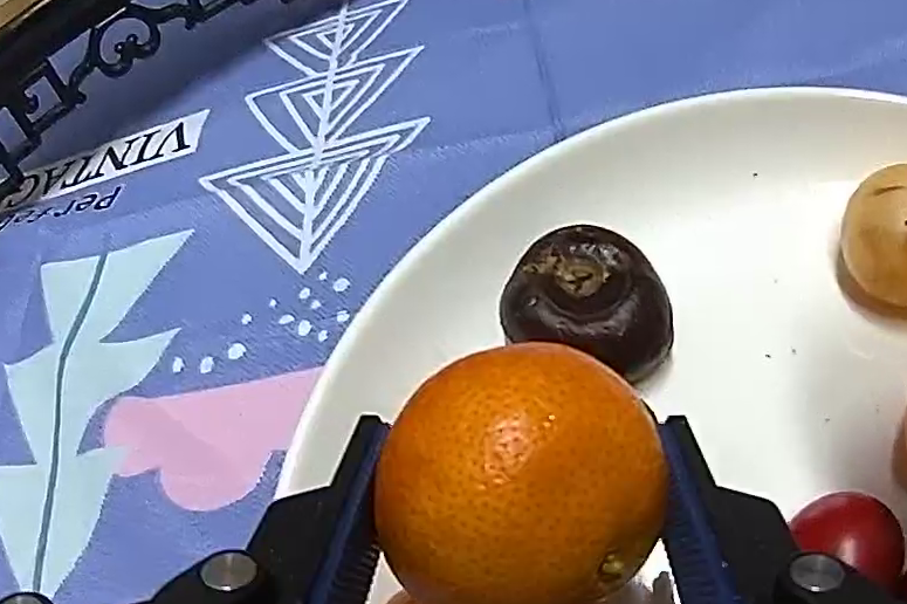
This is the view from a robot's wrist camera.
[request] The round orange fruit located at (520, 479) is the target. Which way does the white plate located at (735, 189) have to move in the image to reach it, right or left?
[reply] Left.
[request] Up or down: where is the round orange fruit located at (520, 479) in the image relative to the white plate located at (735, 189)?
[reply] Down.
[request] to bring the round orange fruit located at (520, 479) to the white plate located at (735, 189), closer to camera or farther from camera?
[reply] Farther.
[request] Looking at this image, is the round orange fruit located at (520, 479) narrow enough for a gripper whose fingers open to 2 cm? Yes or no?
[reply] No.
